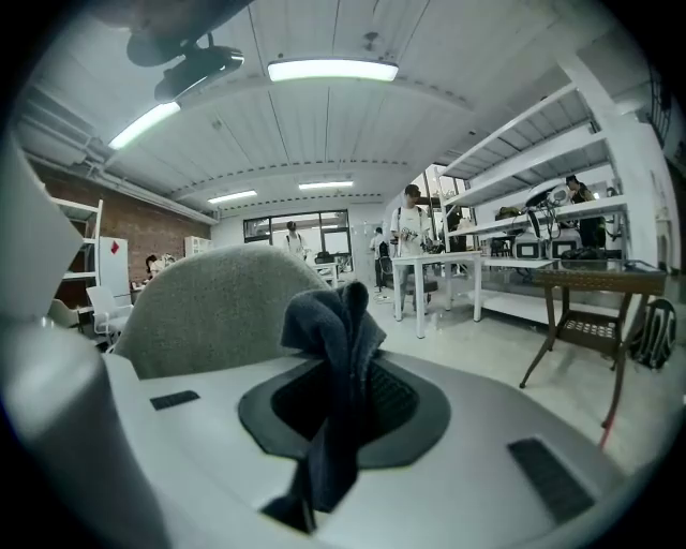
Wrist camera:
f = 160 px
For the log: distance between the surface at (418, 272) and the surface at (368, 226)?
Roughly 3.72 meters.
In terms of distance from the camera, by what margin does the surface at (368, 226) exceed the surface at (448, 306)?
Close to 2.86 meters.
Which lies at the greater depth: the surface at (372, 282) or the surface at (418, 272)?
Farther: the surface at (372, 282)
Which has more distance from the camera: the surface at (360, 134) or the surface at (396, 265)?
The more distant is the surface at (360, 134).
Range to the surface at (301, 125)?
1.96 meters or so.
